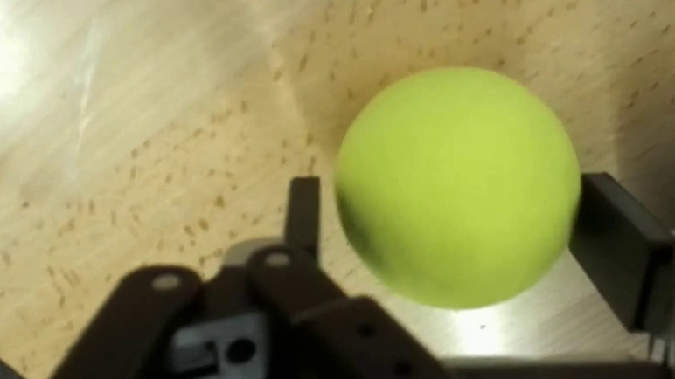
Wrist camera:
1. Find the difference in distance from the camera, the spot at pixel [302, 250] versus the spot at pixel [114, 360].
3.1 cm
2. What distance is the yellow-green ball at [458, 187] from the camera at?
13.5 cm
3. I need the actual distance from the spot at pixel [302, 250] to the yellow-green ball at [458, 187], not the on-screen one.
3.6 cm
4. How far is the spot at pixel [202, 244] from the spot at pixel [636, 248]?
11.9 cm
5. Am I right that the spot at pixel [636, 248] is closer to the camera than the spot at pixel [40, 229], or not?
Yes
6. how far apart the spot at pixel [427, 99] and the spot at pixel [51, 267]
12.4 cm
